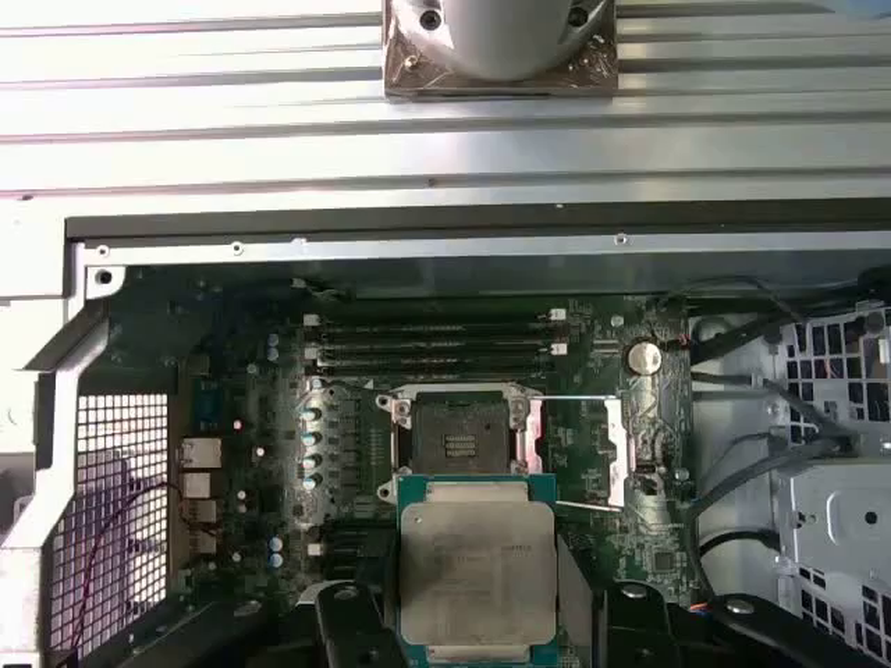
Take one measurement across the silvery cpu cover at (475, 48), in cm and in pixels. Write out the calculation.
Real size ≈ 15.5 cm
Edge pixels: (384, 48), (616, 48)
Apparent size = 616 − 384 = 232 px
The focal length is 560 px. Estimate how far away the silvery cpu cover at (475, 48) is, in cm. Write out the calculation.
Depth = focal length × real size ÷ apparent size = 560 × 15.5 ÷ 232 = 37.4 cm
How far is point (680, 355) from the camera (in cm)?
34.1
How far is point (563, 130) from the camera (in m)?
0.373
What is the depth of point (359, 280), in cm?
30.3
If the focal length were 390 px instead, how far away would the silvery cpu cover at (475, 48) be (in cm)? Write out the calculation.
Depth = focal length × real size ÷ apparent size = 390 × 15.5 ÷ 232 = 26.1 cm
